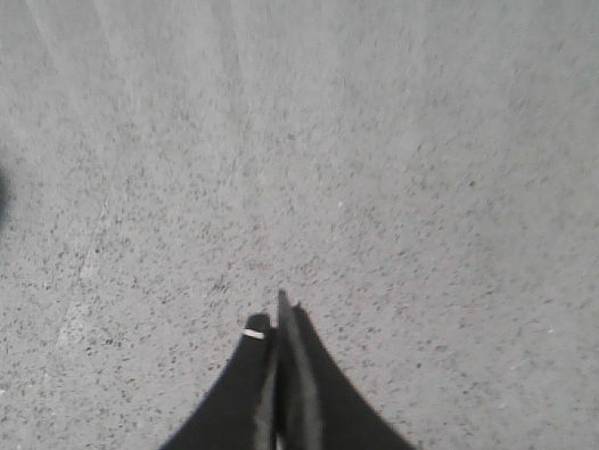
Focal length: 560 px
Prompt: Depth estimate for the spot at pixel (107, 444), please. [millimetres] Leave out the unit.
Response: 257

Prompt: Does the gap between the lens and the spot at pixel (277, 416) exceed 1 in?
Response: Yes.

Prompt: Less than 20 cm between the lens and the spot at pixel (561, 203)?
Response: No.

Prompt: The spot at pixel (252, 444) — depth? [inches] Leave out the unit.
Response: 2.8

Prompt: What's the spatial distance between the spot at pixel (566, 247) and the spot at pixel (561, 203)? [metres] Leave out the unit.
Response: 0.035

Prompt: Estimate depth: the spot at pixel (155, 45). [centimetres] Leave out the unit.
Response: 50.5

